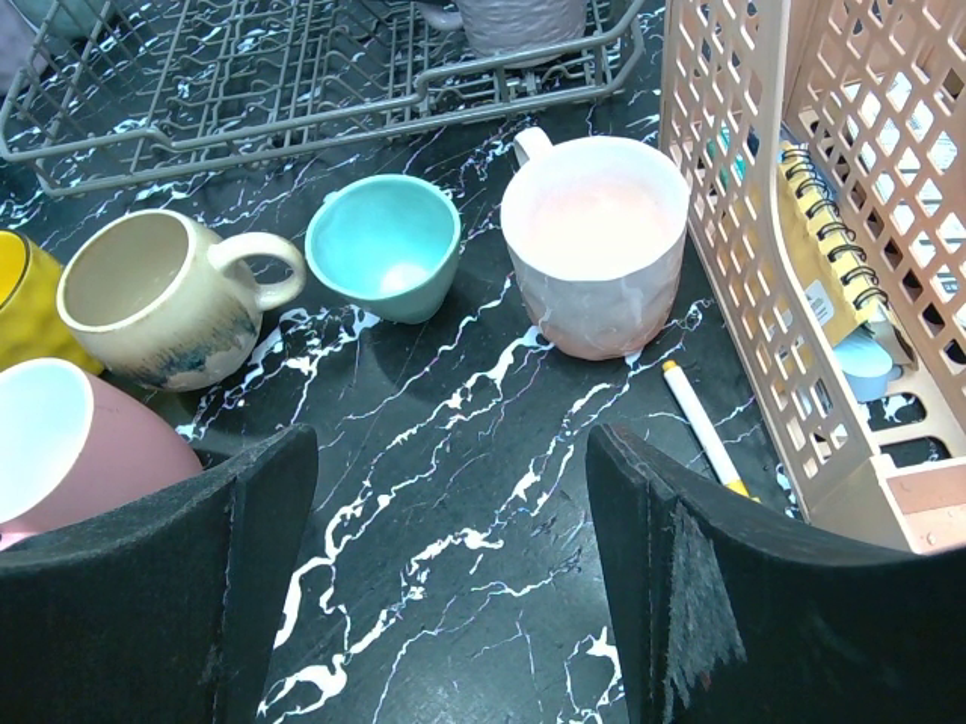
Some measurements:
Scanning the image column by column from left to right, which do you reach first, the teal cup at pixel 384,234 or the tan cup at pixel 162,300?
the tan cup
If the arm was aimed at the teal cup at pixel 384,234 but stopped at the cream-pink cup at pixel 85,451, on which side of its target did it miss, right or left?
left
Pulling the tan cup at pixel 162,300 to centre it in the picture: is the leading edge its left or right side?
right
